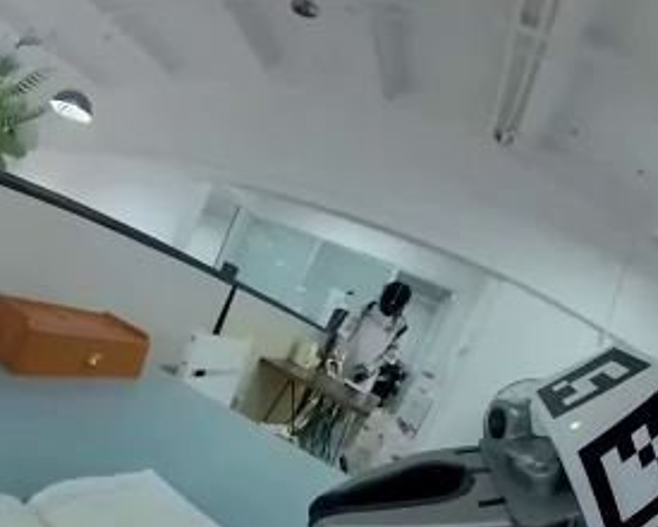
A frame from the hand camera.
Input: what depth is the spot at (446, 288) at
Answer in m. Digits only.
Output: 4.28
Input: Camera-to-spot at (288, 384) range, in m? Digits only.
Output: 1.93
Input: Please compute the straight-line distance between the spot at (288, 384) and the spot at (300, 324). Answer in m. Digits only.
Output: 0.39
Input: the depth at the spot at (288, 322), in m? Digits only.
Output: 1.95
Input: Nearer to camera: the spot at (44, 87), or the spot at (32, 125)?
Output: spot at (32, 125)
Input: Work out whether the spot at (80, 245) or the spot at (300, 324) is the more distant one.
Output: spot at (300, 324)
Input: Straight-line distance, the spot at (80, 245) to the spot at (288, 322), in m? Digits only.
Output: 1.40
